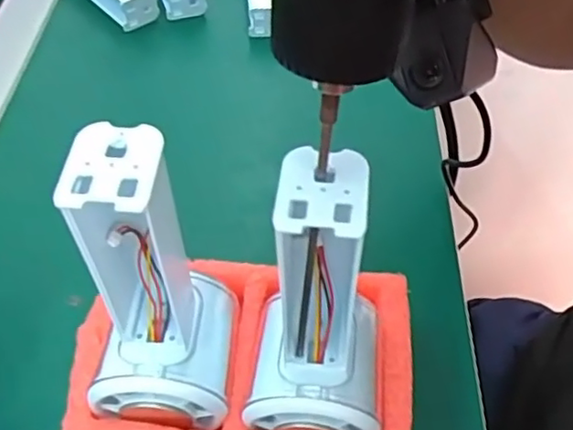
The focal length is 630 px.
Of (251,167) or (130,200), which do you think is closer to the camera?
(130,200)

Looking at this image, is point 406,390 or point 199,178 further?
point 199,178

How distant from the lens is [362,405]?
24.3cm

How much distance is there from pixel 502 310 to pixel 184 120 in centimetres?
29.1

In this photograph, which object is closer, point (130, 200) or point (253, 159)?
point (130, 200)

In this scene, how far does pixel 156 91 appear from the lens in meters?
0.461

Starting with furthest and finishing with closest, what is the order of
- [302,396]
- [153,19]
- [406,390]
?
[153,19] → [406,390] → [302,396]

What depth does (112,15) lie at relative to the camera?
49.3 centimetres

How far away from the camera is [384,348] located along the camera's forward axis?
0.280 m

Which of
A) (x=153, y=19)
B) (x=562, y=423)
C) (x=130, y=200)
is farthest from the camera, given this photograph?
(x=153, y=19)

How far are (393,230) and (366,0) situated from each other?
0.189 meters

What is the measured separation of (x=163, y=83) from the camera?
466 millimetres

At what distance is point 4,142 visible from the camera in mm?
410

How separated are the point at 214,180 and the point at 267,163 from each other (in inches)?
1.42

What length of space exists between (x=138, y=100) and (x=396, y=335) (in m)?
0.271

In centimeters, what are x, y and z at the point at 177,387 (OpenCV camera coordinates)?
(-4.2, 6.7, 24.3)

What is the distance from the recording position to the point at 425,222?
31.1 cm

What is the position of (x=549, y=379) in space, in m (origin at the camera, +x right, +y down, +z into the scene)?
(0.166, 0.104, 0.390)

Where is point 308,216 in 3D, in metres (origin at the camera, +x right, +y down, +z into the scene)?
(0.006, 0.000, 0.174)

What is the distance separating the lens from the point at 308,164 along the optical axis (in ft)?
0.612

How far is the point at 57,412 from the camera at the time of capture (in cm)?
30.6

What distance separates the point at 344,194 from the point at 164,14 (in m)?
0.377

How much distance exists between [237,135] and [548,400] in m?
0.264
